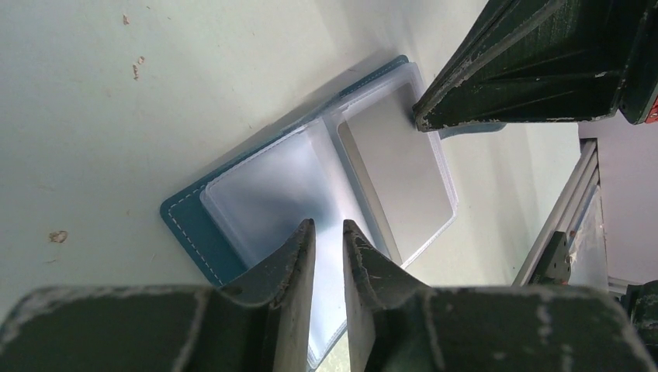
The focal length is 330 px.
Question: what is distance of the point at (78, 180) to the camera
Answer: 10.1 centimetres

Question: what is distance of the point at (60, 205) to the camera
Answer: 9.8 centimetres

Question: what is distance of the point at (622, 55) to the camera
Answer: 12.1 centimetres

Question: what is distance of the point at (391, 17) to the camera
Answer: 19.2 centimetres

